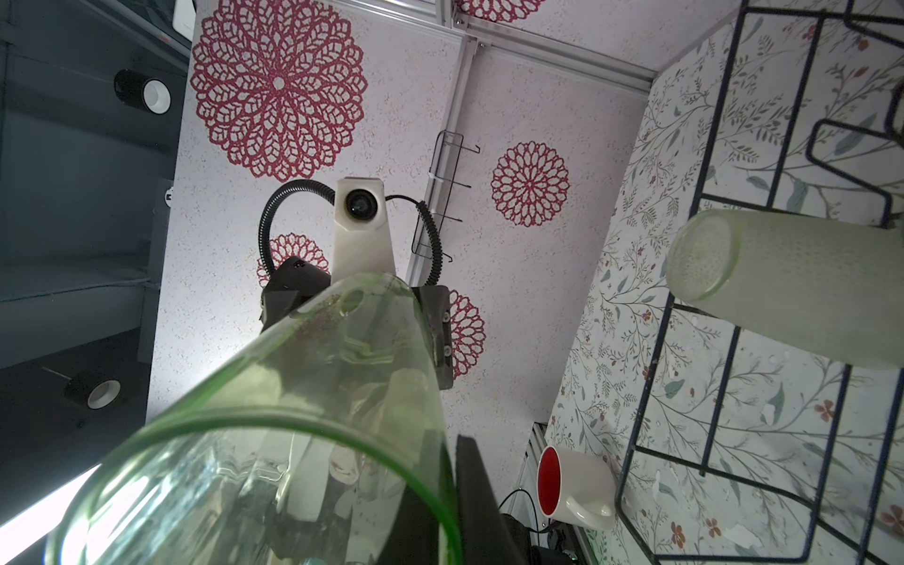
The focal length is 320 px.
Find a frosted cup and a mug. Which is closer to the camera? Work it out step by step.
Frosted cup: pixel (802, 279), depth ~ 16.9 cm
Mug: pixel (576, 483), depth ~ 41.3 cm
Comparison: 16.9 < 41.3
Closer: frosted cup
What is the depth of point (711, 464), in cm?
30.3
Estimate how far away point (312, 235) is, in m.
0.718
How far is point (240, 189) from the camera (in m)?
0.711
